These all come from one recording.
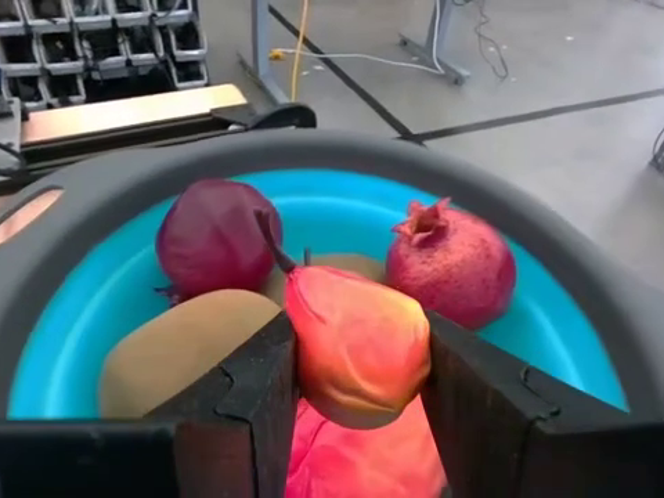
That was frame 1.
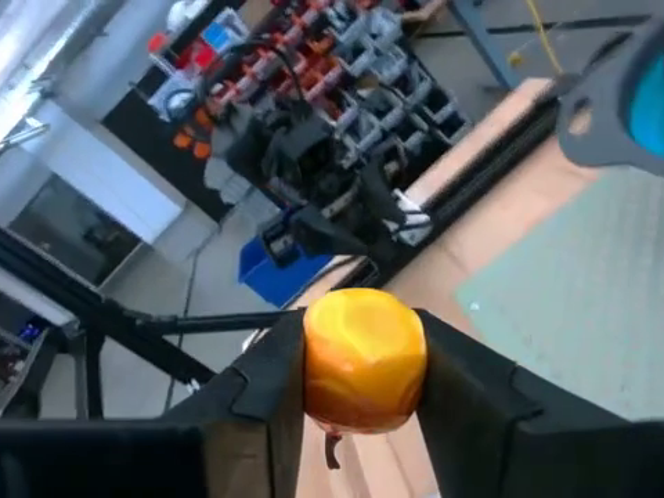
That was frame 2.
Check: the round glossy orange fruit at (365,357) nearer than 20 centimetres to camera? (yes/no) Yes
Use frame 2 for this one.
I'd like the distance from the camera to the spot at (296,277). I'd estimate 243.9 centimetres.
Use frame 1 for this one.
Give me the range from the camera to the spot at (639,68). Somewhere near 295.7 centimetres.
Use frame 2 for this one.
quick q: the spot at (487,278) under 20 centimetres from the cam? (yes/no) No
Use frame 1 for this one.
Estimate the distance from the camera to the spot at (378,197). Its depth is about 19.3 centimetres.
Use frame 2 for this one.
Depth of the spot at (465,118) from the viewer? Looks like 223.8 centimetres.
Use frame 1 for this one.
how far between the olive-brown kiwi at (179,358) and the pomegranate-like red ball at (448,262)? ~9.1 centimetres
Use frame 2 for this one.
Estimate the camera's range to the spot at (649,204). 29.0 centimetres from the camera.
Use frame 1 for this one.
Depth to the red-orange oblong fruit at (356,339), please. Looks like 8.7 centimetres.
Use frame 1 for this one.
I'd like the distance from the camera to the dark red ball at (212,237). About 14.8 centimetres from the camera.
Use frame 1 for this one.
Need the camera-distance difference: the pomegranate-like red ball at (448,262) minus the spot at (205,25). Just about -267.7 centimetres.
